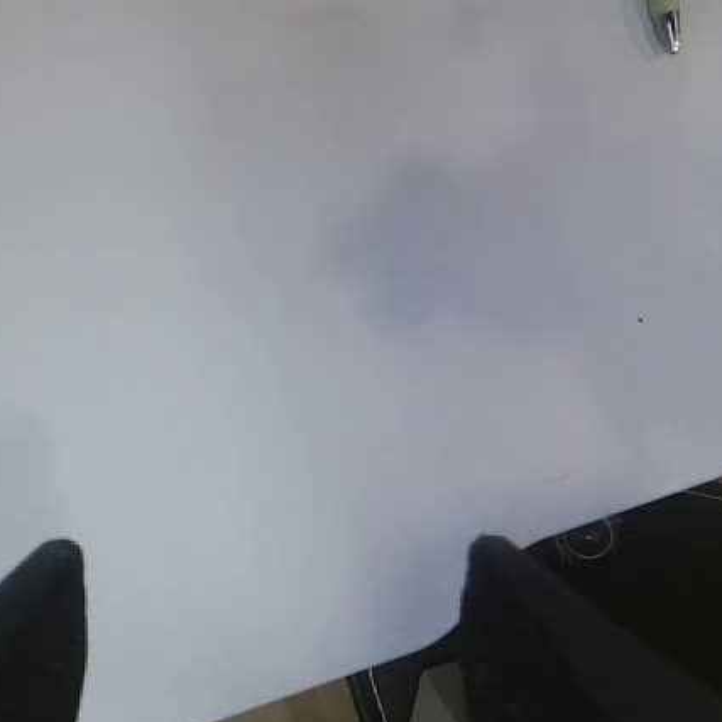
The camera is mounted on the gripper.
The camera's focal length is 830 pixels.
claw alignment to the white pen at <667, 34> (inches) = right 6.5 / up 3.2
